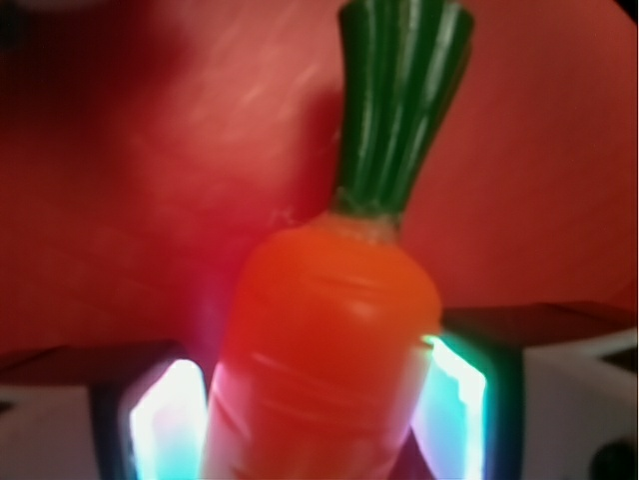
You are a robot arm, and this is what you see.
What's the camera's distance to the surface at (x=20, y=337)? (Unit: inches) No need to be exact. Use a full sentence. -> Seen from the camera, the surface at (x=20, y=337) lies at a depth of 3 in.
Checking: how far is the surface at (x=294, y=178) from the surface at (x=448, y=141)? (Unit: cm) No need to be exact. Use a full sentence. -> From the surface at (x=294, y=178) to the surface at (x=448, y=141) it is 4 cm.
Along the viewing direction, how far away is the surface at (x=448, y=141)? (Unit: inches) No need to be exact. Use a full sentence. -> Measured from the camera, the surface at (x=448, y=141) is 4 in away.
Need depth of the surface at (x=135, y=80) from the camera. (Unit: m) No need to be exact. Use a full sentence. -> The surface at (x=135, y=80) appears at a camera distance of 0.08 m.
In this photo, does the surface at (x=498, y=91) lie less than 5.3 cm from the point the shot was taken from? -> no
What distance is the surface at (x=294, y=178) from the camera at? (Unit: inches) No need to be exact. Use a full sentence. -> The depth of the surface at (x=294, y=178) is 4 in.
